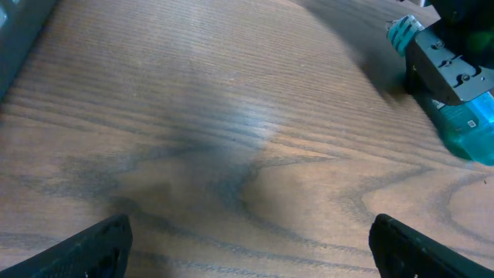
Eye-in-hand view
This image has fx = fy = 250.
how much do we shift the wrist sideways to center the fingers on the teal Listerine bottle
Give it in inches. 8.4 inches right.
How far does the hand need to go straight ahead to be even with the teal Listerine bottle in inches? Around 6.2 inches.
